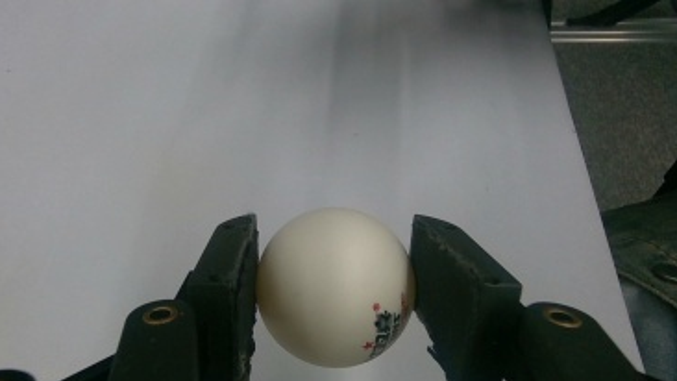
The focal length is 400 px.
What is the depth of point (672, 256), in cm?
25.6
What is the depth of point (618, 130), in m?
0.995
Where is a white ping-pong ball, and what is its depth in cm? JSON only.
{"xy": [333, 285], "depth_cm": 7.5}
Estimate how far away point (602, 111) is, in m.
1.025
